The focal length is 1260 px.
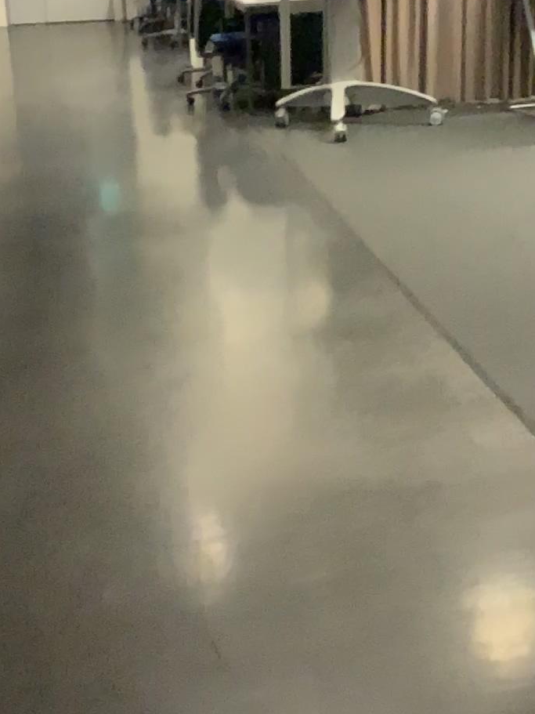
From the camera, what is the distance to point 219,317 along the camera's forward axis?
4.50m

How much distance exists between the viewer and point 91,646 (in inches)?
102

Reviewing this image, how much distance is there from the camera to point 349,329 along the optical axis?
4.36 metres

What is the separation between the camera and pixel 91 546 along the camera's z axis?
118 inches

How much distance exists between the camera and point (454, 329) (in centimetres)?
434

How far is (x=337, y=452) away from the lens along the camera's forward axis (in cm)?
344

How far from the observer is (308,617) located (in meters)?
2.69

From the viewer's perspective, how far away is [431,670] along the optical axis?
250 cm
